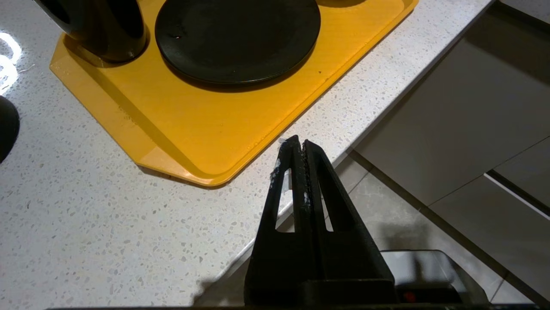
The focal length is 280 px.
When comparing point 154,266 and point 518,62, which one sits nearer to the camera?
point 154,266

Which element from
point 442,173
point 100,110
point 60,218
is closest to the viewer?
point 60,218

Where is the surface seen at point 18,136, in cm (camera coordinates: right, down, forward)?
(-28.7, -2.3, 31.5)

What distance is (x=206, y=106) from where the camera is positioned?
12.78 inches

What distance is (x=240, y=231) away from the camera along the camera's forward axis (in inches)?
10.39

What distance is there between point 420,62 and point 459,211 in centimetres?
78.4

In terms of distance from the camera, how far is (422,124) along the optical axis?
0.790 meters

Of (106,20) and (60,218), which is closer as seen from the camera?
(60,218)

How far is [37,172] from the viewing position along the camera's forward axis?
0.294m

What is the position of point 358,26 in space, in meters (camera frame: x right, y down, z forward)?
(0.113, -0.175, 0.374)

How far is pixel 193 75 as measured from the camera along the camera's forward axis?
0.321 meters

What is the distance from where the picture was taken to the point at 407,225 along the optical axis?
1.116 m

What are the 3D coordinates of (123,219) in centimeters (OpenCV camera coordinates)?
(-14.5, 6.0, 27.0)

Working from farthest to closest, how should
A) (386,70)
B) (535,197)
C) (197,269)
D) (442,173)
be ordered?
(442,173), (535,197), (386,70), (197,269)

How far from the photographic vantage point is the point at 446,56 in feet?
1.961

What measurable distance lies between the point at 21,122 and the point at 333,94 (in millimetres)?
362

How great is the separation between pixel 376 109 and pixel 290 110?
98 millimetres

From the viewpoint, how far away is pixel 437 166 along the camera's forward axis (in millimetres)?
860

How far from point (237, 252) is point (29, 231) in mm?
201

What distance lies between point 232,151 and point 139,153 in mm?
91

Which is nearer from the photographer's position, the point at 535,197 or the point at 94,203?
the point at 94,203

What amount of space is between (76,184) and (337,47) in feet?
1.105

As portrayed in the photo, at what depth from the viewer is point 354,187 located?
120.0 cm
